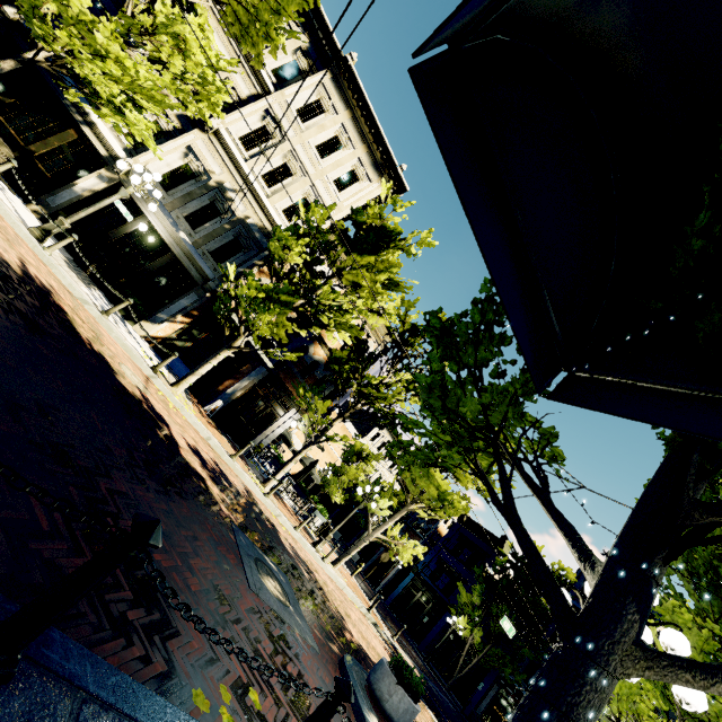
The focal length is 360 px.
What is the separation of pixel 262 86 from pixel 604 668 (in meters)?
19.6

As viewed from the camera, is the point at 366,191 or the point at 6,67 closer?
the point at 6,67

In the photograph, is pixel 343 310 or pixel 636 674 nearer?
pixel 636 674

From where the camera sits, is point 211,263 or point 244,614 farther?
point 211,263

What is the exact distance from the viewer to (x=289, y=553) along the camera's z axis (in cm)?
1045

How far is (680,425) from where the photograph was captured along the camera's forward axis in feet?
5.52

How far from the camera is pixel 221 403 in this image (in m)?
15.9

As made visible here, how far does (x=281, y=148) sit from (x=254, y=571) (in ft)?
52.9

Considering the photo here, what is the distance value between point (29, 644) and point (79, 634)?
2.06 feet

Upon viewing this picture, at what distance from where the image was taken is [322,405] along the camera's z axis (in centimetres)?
1445

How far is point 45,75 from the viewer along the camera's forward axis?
1220 centimetres

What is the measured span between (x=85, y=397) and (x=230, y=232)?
39.2 feet

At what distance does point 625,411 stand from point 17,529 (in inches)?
154

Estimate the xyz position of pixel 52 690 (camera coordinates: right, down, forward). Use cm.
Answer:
(-151, 162, 177)

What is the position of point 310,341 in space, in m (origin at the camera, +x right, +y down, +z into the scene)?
(-2.50, -0.98, 17.97)

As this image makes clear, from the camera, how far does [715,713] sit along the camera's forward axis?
4.17 metres

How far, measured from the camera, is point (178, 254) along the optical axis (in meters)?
14.4

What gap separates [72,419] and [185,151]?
1381 cm

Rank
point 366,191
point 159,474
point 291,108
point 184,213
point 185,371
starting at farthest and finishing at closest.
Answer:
point 185,371 → point 366,191 → point 291,108 → point 184,213 → point 159,474

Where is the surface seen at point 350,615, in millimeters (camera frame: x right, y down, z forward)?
(-360, 8550, 12133)

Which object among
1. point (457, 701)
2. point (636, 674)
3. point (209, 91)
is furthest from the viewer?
point (457, 701)

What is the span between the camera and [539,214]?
2082 millimetres

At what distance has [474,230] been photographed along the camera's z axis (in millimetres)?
1877
